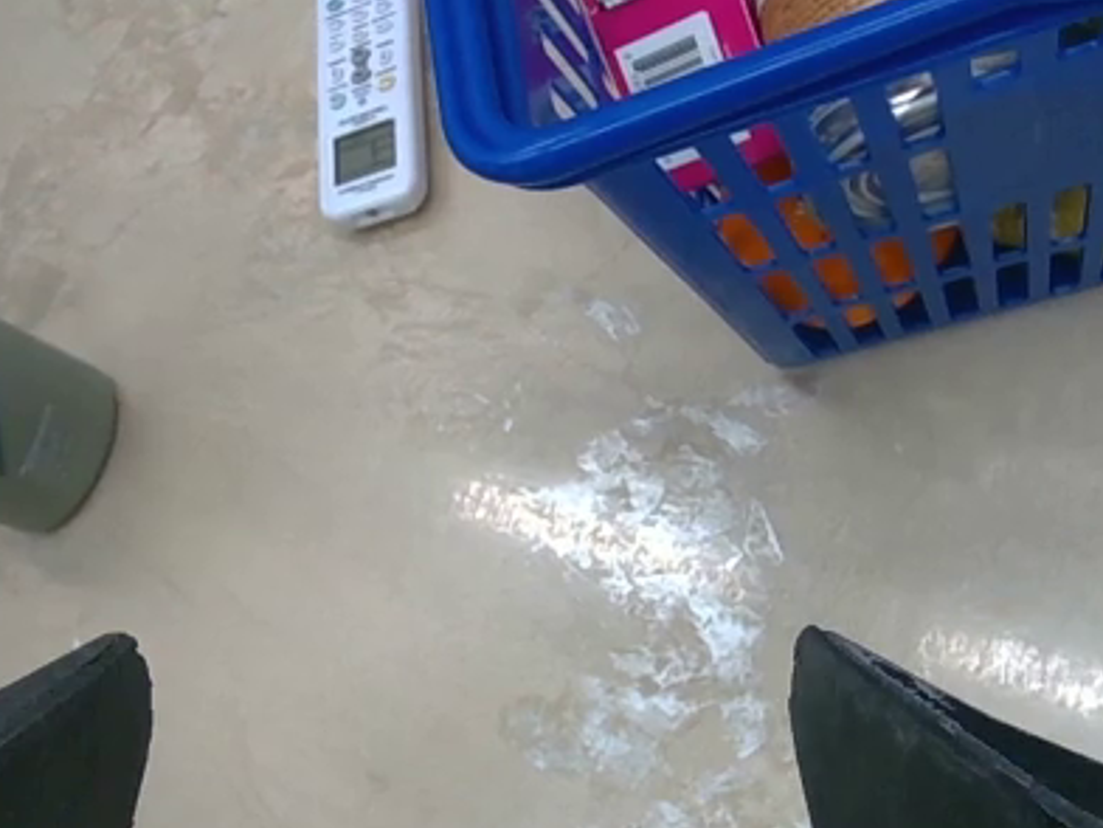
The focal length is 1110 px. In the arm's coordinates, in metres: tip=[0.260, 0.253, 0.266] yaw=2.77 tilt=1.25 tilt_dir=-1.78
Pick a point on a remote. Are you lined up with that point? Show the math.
Remote: pixel (370, 71)
Where the gripper would land if lowered vertically: (804, 803)
Error right in the picture ≈ -0.152 m
Error up in the picture ≈ 0.318 m
Picture right, in the arm's axes = (cos(yaw), sin(yaw)) = (cos(2.77), sin(2.77)) = (-0.932, 0.363)
Picture up, in the arm's axes = (-sin(yaw), cos(yaw)) = (-0.363, -0.932)
Move = error right × picture right + error up × picture up = -0.152 × (-0.932, 0.363) + 0.318 × (-0.363, -0.932) = (0.026, -0.352) m
Goal = tip + move = (0.260, 0.253) + (0.026, -0.352) = (0.286, -0.099) m
Length of the move = √(0.026² + (-0.352)²) = 0.353 m
Lined up (within 0.02 m)? 0.353 ≥ 0.02, so no
